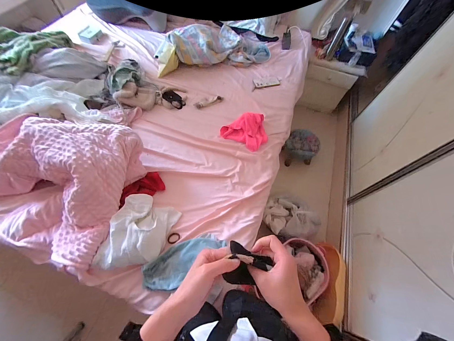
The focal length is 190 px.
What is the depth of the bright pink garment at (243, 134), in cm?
96.8
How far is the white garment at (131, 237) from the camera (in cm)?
65.6
